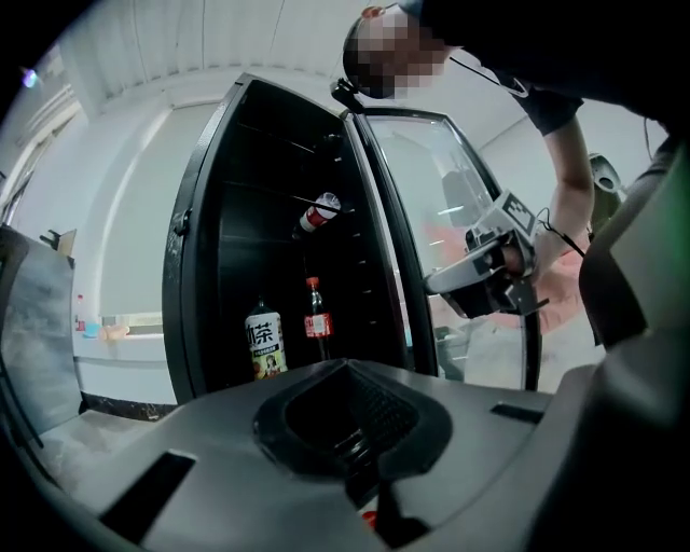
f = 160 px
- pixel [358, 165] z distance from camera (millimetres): 396
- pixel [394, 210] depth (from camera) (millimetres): 329
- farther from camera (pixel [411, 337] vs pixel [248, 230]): pixel [248, 230]
